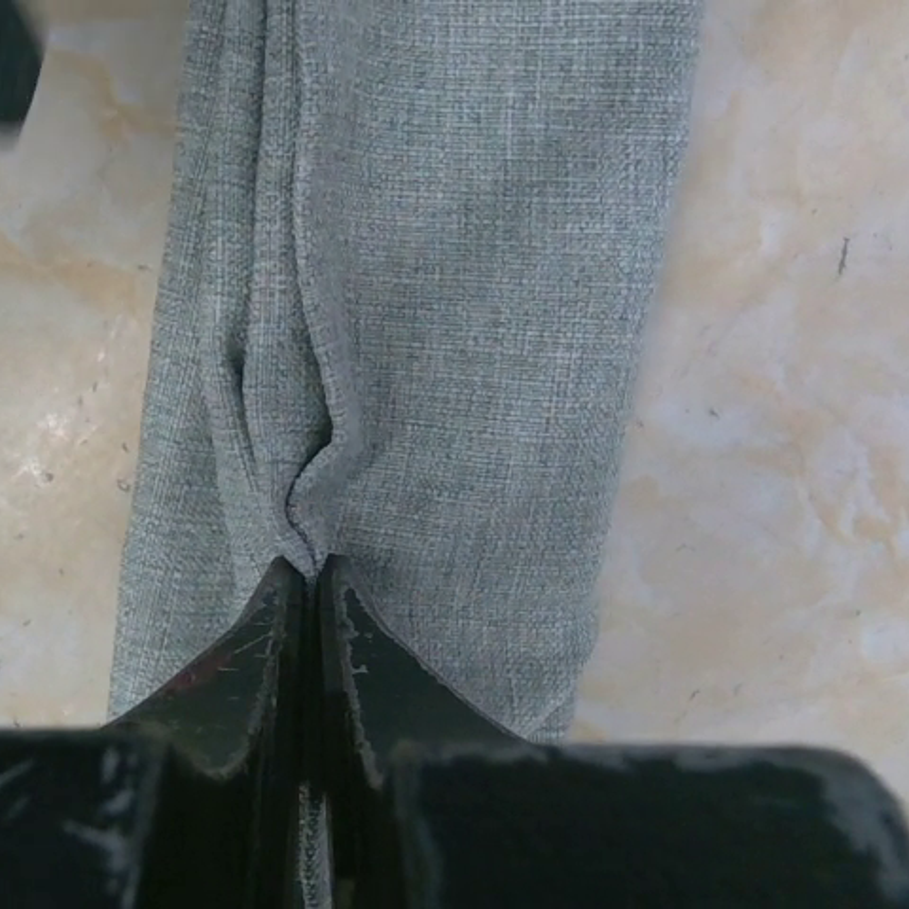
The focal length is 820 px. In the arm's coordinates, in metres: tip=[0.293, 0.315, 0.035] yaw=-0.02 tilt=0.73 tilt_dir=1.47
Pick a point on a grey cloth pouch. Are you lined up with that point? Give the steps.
Grey cloth pouch: pixel (428, 156)
Spot straight below the gripper: (310, 548)
Gap right in the picture ≈ 0.020 m
Gap up in the picture ≈ 0.075 m
Picture right, in the arm's axes = (cos(yaw), sin(yaw)) = (cos(-0.02), sin(-0.02)) = (1.000, -0.020)
Picture up, in the arm's axes = (-sin(yaw), cos(yaw)) = (0.020, 1.000)
Move = gap right × picture right + gap up × picture up = 0.020 × (1.000, -0.020) + 0.075 × (0.020, 1.000) = (0.022, 0.075) m
Target = tip + move = (0.293, 0.315) + (0.022, 0.075) = (0.315, 0.390) m
Length of the move = √(0.022² + 0.075²) = 0.078 m
Lined up (within 0.02 m)? 0.078 ≥ 0.02, so no
